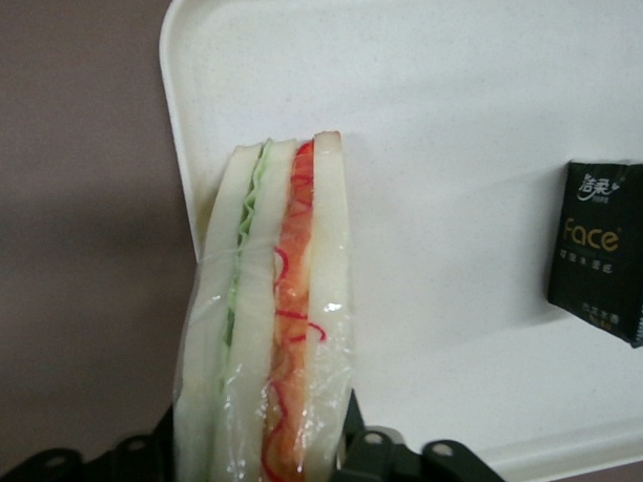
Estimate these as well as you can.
Can the camera see the small black packet right now? yes
The point at x=556, y=357 closer than 140 millimetres to the lens? no
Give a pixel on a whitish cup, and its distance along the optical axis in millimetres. not in frame
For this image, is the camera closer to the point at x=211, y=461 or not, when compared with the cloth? not in frame
